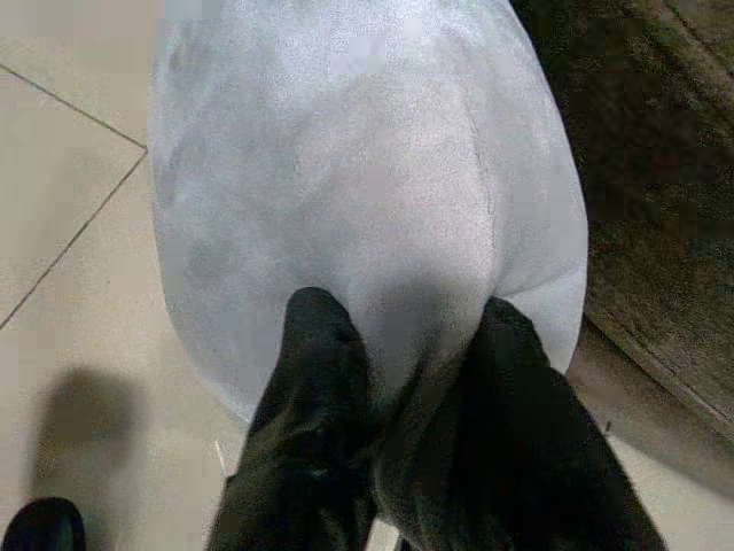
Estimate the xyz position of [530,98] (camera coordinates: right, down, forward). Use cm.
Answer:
(3.5, -3.7, 10.1)

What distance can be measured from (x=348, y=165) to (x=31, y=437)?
584 mm

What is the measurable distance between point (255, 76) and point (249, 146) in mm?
15

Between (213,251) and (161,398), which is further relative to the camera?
(161,398)

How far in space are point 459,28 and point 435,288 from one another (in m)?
0.052

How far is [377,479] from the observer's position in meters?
0.081

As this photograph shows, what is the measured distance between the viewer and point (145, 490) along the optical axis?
19.45 inches

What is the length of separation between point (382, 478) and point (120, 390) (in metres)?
0.523

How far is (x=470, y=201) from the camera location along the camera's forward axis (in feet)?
0.256

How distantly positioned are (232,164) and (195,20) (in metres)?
0.042

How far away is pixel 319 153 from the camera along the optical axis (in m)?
0.089

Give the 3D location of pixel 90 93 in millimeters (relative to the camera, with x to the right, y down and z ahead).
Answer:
(-342, -218, 573)

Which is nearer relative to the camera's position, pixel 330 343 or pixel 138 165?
pixel 330 343

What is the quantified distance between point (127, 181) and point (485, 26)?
553 millimetres

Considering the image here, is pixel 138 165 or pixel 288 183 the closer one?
pixel 288 183

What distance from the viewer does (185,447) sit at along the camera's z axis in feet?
1.660

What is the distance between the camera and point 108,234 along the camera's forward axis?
1.775 ft

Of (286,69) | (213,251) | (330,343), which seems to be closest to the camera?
(330,343)

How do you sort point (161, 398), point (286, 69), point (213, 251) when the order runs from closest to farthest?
point (286, 69)
point (213, 251)
point (161, 398)

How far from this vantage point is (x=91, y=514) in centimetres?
48.9

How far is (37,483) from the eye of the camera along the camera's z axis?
49.3 cm

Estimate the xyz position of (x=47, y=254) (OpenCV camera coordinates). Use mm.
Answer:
(-370, -19, 537)

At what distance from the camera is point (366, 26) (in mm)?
87
